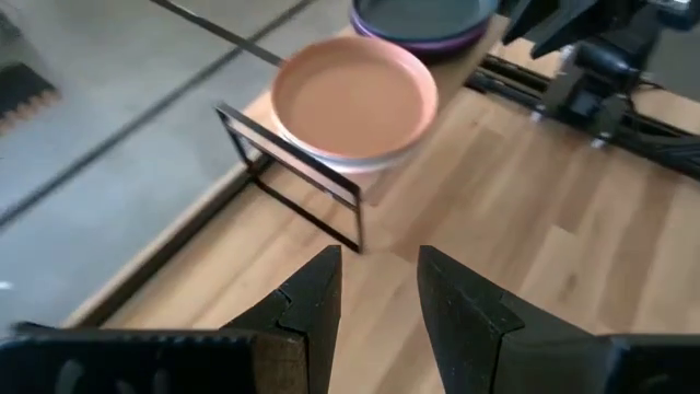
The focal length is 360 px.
Q1. tcp to the purple plate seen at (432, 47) along the approach axis, how far
(A) 795 mm (B) 1667 mm (C) 379 mm (D) 3496 mm
A1. C

Q2. You're trying to reach the purple plate. Move left or right?
(A) right (B) left
A2. A

